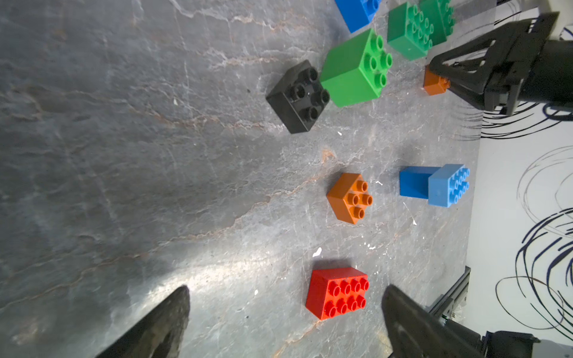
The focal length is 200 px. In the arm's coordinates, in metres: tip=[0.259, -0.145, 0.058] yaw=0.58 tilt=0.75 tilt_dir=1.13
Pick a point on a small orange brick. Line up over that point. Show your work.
Small orange brick: at (349, 198)
Spot straight below the gripper: (238, 255)
Error right in the image ≈ 0.092 m
Error up in the image ≈ 0.028 m
Image right, in the arm's axes = (cos(yaw), sin(yaw)) = (cos(0.58), sin(0.58)) = (0.836, 0.548)
Image up, in the arm's axes = (-sin(yaw), cos(yaw)) = (-0.548, 0.836)
Move = error right * image right + error up * image up = 0.092 * (0.836, 0.548) + 0.028 * (-0.548, 0.836) = (0.062, 0.074) m
Goal = tip + move = (0.259, -0.145) + (0.062, 0.074) = (0.321, -0.071) m
Length of the move = sqrt(0.062^2 + 0.074^2) = 0.097 m
Lined up before the move (within 0.02 m)? 0.097 >= 0.02, so no
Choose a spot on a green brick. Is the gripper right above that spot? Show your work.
Green brick: at (359, 62)
Spot straight below the gripper: (238, 255)
Error right in the image ≈ 0.073 m
Error up in the image ≈ 0.121 m
Image right, in the arm's axes = (cos(yaw), sin(yaw)) = (cos(0.58), sin(0.58)) = (0.836, 0.548)
Image up, in the arm's axes = (-sin(yaw), cos(yaw)) = (-0.548, 0.836)
Move = error right * image right + error up * image up = 0.073 * (0.836, 0.548) + 0.121 * (-0.548, 0.836) = (-0.005, 0.141) m
Goal = tip + move = (0.259, -0.145) + (-0.005, 0.141) = (0.254, -0.004) m
Length of the move = sqrt((-0.005)^2 + 0.141^2) = 0.141 m
Lined up (within 0.02 m)? 0.141 >= 0.02, so no
